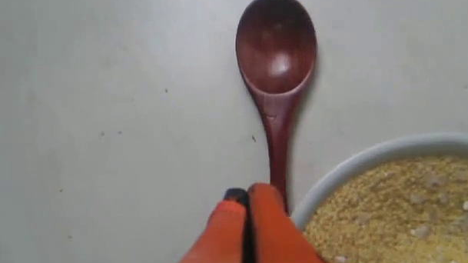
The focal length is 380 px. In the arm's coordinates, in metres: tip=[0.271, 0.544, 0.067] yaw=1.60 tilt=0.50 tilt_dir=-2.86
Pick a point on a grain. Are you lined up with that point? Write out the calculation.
Grain: at (407, 224)
Going straight down, the gripper lands at: (264, 200)
Gap right in the image ~ 0.064 m
Gap up in the image ~ -0.008 m
Image right, in the arm's axes = (cos(yaw), sin(yaw)) = (cos(1.60), sin(1.60)) = (-0.029, 1.000)
Image up, in the arm's axes = (-sin(yaw), cos(yaw)) = (-1.000, -0.029)
Move = gap right * image right + gap up * image up = 0.064 * (-0.029, 1.000) + (-0.008) * (-1.000, -0.029) = (0.006, 0.064) m
Target = tip + move = (0.271, 0.544) + (0.006, 0.064) = (0.277, 0.608) m
Length of the move = sqrt(0.006**2 + 0.064**2) = 0.064 m
Lined up (within 0.02 m)? 0.064 >= 0.02, so no
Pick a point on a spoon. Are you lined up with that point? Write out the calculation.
Spoon: at (275, 36)
Going straight down, the gripper lands at: (264, 200)
Gap right in the image ~ 0.005 m
Gap up in the image ~ 0.083 m
Image right, in the arm's axes = (cos(yaw), sin(yaw)) = (cos(1.60), sin(1.60)) = (-0.029, 1.000)
Image up, in the arm's axes = (-sin(yaw), cos(yaw)) = (-1.000, -0.029)
Move = gap right * image right + gap up * image up = 0.005 * (-0.029, 1.000) + 0.083 * (-1.000, -0.029) = (-0.083, 0.003) m
Target = tip + move = (0.271, 0.544) + (-0.083, 0.003) = (0.188, 0.547) m
Length of the move = sqrt((-0.083)**2 + 0.003**2) = 0.083 m
Lined up (within 0.02 m)? 0.083 >= 0.02, so no
